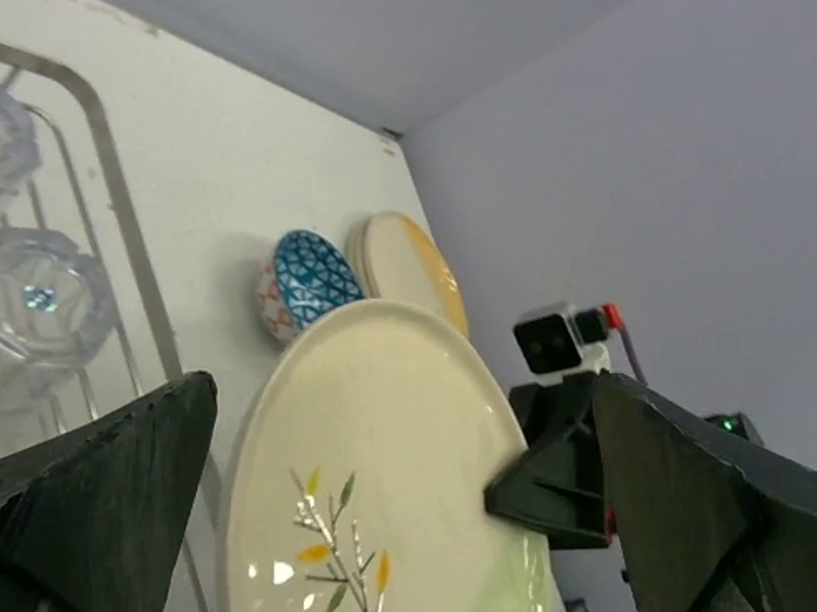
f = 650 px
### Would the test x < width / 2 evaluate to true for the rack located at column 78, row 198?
Yes

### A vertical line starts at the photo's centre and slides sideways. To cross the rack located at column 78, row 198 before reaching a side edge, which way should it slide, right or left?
Left

